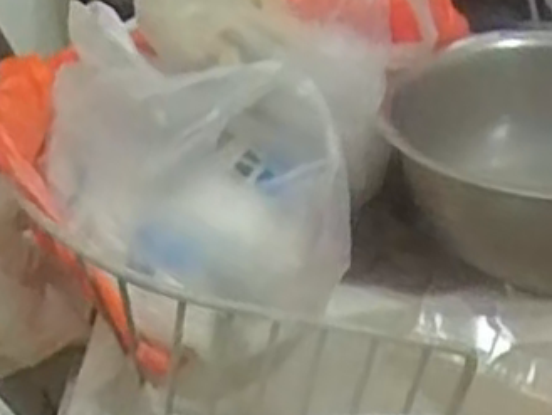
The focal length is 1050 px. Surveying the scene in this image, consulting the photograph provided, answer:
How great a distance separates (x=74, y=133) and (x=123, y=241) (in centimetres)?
7.6

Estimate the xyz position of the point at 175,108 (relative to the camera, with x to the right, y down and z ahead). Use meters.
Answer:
(-0.058, -0.057, 0.603)

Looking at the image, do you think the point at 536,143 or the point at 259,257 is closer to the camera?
the point at 259,257

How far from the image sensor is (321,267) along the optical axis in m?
0.618

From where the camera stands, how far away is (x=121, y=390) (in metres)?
0.721

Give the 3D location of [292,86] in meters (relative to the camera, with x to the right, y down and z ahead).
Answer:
(0.010, -0.073, 0.631)

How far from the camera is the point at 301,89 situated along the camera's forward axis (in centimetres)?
62.9

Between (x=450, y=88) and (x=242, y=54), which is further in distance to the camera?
(x=450, y=88)

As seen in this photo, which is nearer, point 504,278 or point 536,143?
point 504,278

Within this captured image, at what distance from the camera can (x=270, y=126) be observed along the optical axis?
0.669 meters

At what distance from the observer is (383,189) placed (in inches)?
27.48

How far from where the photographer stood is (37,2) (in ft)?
3.406

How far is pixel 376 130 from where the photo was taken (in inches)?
25.88

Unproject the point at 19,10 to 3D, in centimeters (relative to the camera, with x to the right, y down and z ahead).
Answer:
(-25.3, -19.4, 103.1)

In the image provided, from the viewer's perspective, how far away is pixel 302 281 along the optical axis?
624 millimetres

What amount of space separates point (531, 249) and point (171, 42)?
261 mm

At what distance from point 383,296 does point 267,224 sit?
105 mm

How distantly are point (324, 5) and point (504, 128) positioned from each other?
0.185 metres

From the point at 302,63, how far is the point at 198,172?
3.78 inches

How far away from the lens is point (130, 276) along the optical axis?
2.042 ft

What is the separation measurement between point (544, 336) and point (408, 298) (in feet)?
0.289
